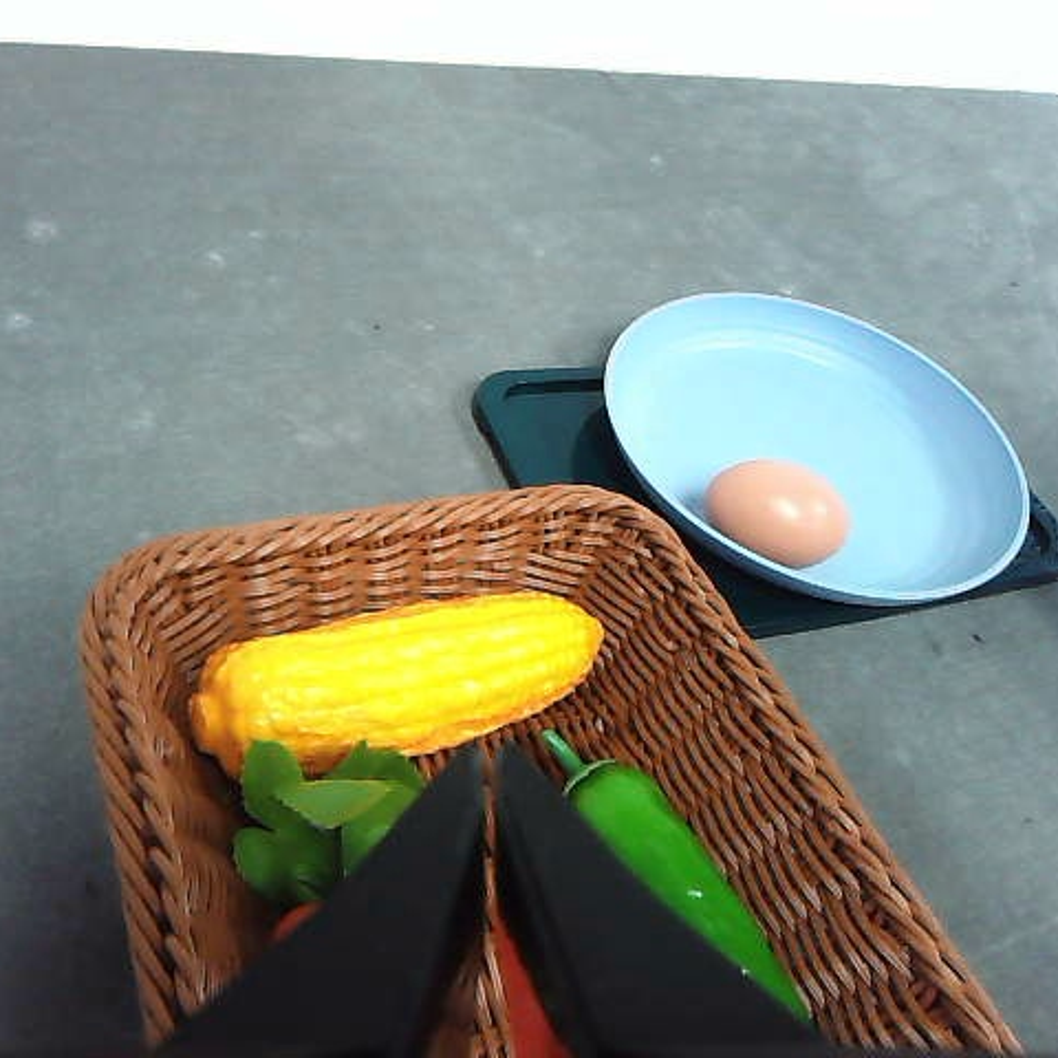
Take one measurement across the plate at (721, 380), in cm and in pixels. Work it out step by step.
Actual span ≈ 20.2 cm
Edges: (612, 349), (1014, 550)
Span in the image = sqrt((1014 - 612)^2 + (550 - 349)^2) = 449 px
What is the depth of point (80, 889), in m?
0.291
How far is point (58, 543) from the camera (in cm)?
37.2
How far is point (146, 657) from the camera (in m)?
0.279
